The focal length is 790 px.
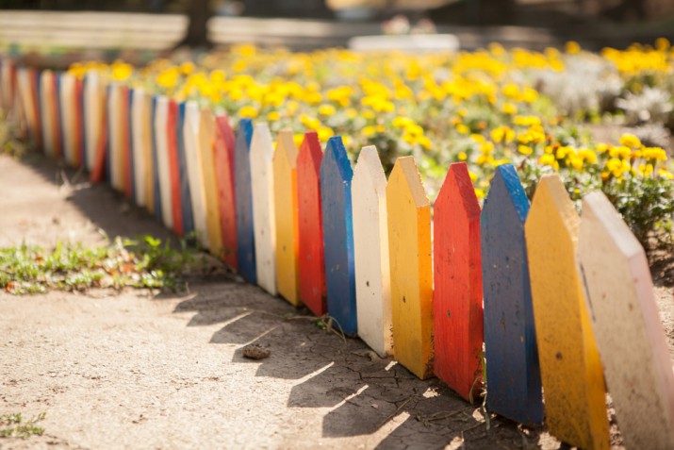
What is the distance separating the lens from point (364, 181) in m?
3.04

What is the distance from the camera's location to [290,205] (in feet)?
11.8

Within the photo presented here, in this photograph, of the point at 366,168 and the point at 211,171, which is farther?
the point at 211,171

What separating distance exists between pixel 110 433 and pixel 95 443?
0.07m

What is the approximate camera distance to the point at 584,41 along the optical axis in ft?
59.7

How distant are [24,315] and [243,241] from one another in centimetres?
113

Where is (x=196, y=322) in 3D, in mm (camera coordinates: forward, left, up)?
(3486, 623, -431)

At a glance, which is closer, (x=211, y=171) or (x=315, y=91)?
(x=211, y=171)

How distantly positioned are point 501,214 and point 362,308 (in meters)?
0.96

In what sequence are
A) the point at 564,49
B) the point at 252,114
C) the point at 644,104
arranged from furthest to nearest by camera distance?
the point at 564,49, the point at 644,104, the point at 252,114

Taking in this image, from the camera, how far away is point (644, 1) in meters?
22.0

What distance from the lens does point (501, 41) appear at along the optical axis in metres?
17.2

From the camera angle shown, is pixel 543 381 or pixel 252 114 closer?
pixel 543 381

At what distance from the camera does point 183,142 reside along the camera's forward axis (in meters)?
4.60

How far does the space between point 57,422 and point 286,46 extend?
45.0ft

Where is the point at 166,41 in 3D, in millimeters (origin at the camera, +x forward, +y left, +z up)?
(16688, 3625, 3905)

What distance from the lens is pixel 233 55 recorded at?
35.3 ft

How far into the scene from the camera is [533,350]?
2.45m

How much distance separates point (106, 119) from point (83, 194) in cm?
63

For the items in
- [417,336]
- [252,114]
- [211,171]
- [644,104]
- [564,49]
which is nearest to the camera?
[417,336]

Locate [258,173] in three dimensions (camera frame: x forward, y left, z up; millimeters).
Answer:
(3795, 378, 250)

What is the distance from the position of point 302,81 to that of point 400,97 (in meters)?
1.95

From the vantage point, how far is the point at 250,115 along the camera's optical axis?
516cm
